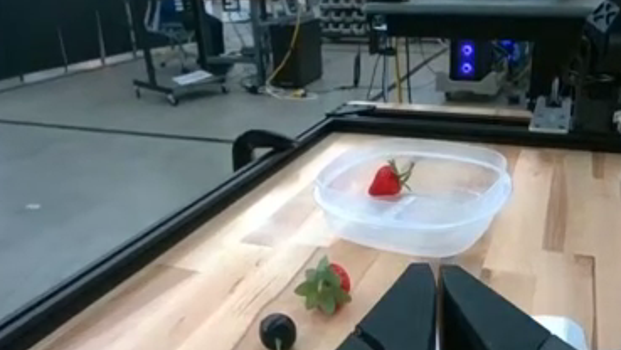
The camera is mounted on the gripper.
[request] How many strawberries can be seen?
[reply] Two strawberries
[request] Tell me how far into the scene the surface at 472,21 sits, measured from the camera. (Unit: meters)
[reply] 0.977 metres
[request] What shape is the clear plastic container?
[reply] It is a shallow, open container with rounded corners.
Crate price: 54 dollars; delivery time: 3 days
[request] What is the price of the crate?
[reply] 54 dollars
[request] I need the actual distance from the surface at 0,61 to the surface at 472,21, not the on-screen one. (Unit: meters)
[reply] 4.368 metres
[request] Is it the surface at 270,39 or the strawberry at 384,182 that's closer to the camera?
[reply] the strawberry at 384,182
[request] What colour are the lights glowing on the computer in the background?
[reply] Blue and purple
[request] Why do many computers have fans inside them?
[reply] Fans move air through the computer to keep its parts from overheating.
